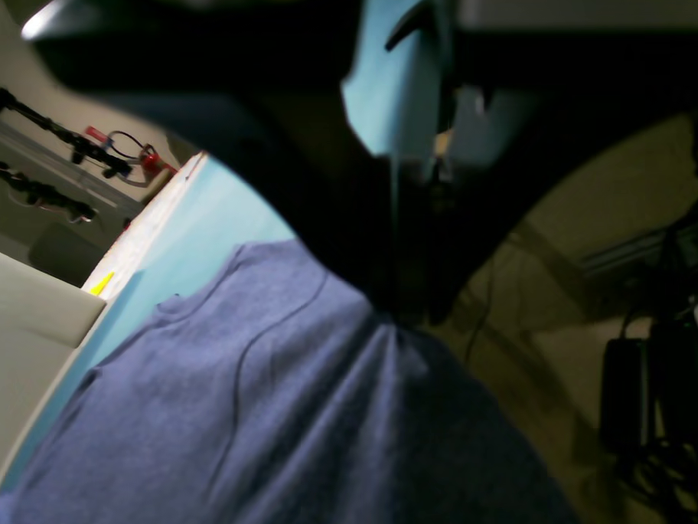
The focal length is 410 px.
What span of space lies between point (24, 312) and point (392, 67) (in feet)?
2.409

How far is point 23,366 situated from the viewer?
0.721 m

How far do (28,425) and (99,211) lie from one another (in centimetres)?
128.8

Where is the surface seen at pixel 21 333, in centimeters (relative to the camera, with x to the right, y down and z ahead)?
(-52.4, 11.6, 73.7)

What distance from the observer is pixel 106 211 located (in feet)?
5.927

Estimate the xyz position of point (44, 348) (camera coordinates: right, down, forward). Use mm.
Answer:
(-498, 144, 750)

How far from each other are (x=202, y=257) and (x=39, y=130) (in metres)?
1.669

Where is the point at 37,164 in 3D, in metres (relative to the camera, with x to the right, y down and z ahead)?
(-1.119, -0.354, 1.649)

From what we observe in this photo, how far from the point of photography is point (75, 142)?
174.9 centimetres

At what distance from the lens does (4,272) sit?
2.460ft

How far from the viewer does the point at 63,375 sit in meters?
0.748

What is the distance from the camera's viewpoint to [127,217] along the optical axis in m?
1.809

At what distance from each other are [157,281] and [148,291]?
0.97 inches

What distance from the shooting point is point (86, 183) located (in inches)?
68.67

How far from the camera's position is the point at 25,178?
5.330ft

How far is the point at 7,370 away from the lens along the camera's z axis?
0.705 metres

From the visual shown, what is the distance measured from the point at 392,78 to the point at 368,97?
31 mm
